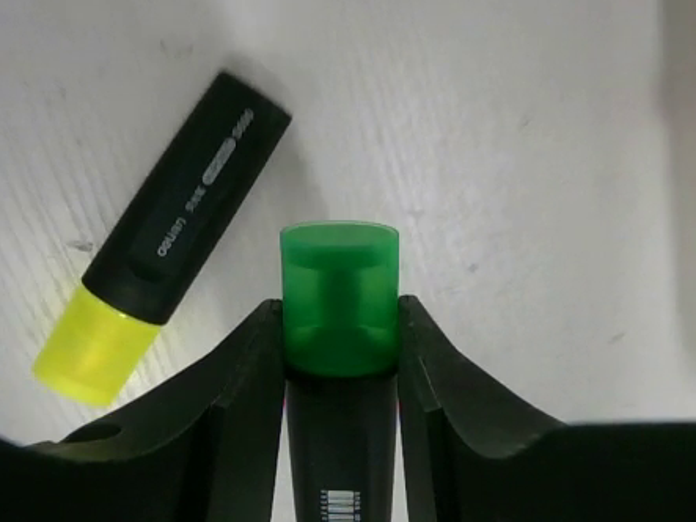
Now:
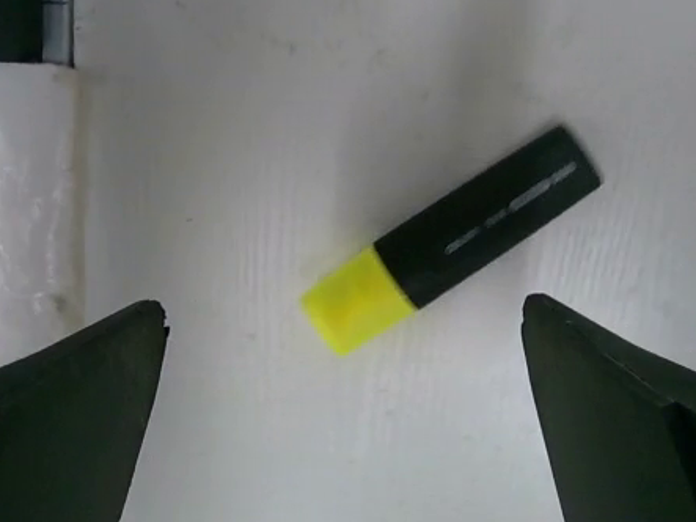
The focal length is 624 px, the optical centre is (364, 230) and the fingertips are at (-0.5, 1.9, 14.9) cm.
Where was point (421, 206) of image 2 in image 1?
[118, 214]
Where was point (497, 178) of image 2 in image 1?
[180, 154]
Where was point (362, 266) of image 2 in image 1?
[80, 309]
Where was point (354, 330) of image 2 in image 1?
[108, 373]
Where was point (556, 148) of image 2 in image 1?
[225, 100]
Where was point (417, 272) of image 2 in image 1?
[145, 288]
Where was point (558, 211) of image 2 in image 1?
[260, 163]
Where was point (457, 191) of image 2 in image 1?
[148, 181]
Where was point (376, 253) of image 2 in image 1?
[88, 291]
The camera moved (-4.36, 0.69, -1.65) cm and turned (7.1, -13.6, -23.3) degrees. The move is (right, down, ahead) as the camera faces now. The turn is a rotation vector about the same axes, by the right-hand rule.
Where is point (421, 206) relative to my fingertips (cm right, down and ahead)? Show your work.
Same point in image 1: (118, 214)
Lens distortion: small
Without the rotation = (118, 214) rotated by (-7.1, 13.6, 23.3) degrees = (283, 227)
Disparity in x = 283 − 421 = -138 px
Pixels from centre = 283 − 364 = -81 px
Depth = (focal length × move right − pixels from centre × move ahead) ÷ disparity = (624 × (-4.36) − (-81) × (-1.65)) ÷ (-138) = (-2720.64 − 133.65) ÷ (-138) = -2854.29 ÷ (-138) = 20.7 cm
Right of the camera = (x − centre x) × depth ÷ focal length = (421 − 364) × 20.7 ÷ 624 = 1.9 cm
Down from the camera = (y − centre y) × depth ÷ focal length = (206 − 230) × 20.7 ÷ 624 = -0.8 cm
Offset = (right, down, depth) − fingertips = (1.9, -0.8, 20.7) − (-0.5, 1.9, 14.9) = (2.4, -2.7, 5.8) cm
Between the fingers? no
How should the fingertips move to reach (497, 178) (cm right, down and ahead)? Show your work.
Same point in image 1: (180, 154)
Lens distortion: small
Without the rotation = (180, 154) rotated by (-7.1, 13.6, 23.3) degrees = (358, 197)
Disparity in x = 358 − 497 = -139 px
Pixels from centre = 358 − 364 = -6 px
Depth = (focal length × move right − pixels from centre × move ahead) ÷ disparity = (624 × (-4.36) − (-6) × (-1.65)) ÷ (-139) = (-2720.64 − 9.9) ÷ (-139) = -2730.54 ÷ (-139) = 19.6 cm
Right of the camera = (x − centre x) × depth ÷ focal length = (497 − 364) × 19.6 ÷ 624 = 4.2 cm
Down from the camera = (y − centre y) × depth ÷ focal length = (178 − 230) × 19.6 ÷ 624 = -1.6 cm
Offset = (right, down, depth) − fingertips = (4.2, -1.6, 19.6) − (-0.5, 1.9, 14.9) = (4.7, -3.5, 4.7) cm
Between the fingers? no
